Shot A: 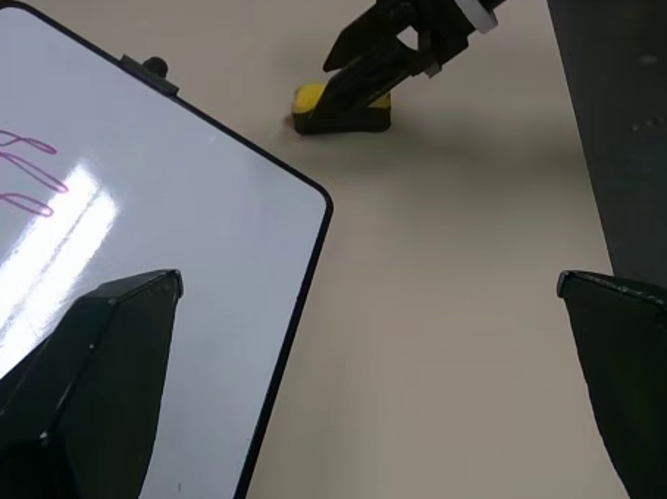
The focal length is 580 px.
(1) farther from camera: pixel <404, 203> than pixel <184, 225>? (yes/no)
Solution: yes
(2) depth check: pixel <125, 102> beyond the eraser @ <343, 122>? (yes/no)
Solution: no
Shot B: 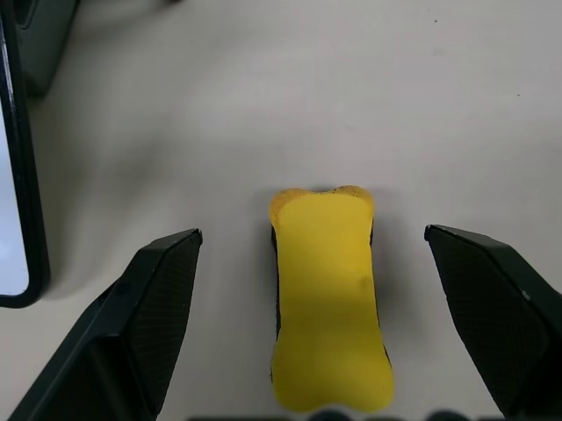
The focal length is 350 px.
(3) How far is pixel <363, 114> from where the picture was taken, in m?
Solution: 0.144 m
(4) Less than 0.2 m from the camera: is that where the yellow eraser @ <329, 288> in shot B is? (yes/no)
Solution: yes
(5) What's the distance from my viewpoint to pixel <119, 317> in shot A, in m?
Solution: 0.074 m
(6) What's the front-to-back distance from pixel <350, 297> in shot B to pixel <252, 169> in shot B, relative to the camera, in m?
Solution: 0.035 m
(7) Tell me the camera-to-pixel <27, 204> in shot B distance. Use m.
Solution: 0.106 m
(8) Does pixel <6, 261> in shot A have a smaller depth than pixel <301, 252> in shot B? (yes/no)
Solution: no
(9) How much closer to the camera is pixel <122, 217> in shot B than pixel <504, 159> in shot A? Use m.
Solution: 0.235 m
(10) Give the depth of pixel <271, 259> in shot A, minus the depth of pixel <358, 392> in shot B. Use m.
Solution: 0.186 m
